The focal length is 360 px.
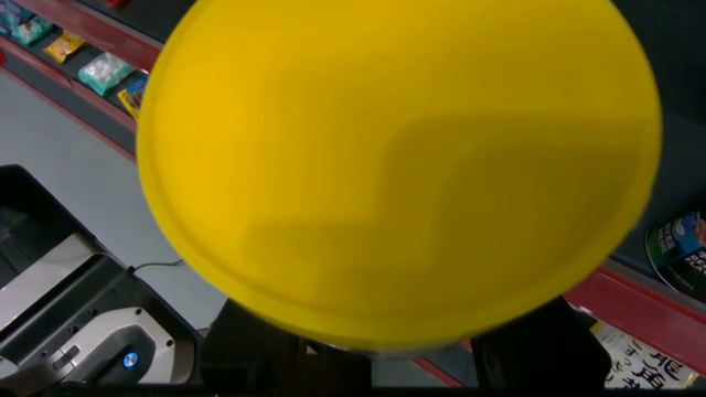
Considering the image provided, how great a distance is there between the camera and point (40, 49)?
1100 millimetres

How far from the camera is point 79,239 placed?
18.41 inches

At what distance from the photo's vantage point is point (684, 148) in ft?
0.863

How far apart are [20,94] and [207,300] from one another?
1.401 metres

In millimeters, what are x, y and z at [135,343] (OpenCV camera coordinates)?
(-248, 164, 412)

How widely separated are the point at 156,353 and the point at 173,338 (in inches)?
0.90

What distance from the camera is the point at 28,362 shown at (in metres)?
0.401

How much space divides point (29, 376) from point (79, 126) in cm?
151.9

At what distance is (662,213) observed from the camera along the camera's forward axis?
0.791 ft

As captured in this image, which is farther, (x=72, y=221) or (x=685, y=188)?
(x=72, y=221)

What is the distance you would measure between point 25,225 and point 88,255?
0.345 feet

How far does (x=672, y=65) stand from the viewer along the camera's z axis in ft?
0.973

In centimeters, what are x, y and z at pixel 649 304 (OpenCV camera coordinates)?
(18.2, 6.5, 22.3)

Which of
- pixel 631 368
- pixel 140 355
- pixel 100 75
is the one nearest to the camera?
pixel 140 355

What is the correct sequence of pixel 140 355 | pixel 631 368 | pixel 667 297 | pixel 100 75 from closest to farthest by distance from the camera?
pixel 667 297, pixel 140 355, pixel 631 368, pixel 100 75

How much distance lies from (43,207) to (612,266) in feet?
2.112

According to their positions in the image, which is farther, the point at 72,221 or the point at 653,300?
the point at 72,221

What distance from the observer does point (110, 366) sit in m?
0.408

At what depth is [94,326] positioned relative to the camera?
41.3 centimetres

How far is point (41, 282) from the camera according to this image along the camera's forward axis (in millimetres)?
432

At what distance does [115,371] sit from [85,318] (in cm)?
7.2

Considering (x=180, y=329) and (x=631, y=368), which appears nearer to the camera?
(x=180, y=329)

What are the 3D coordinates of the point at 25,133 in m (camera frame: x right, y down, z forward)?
(-1.424, -0.288, 1.570)
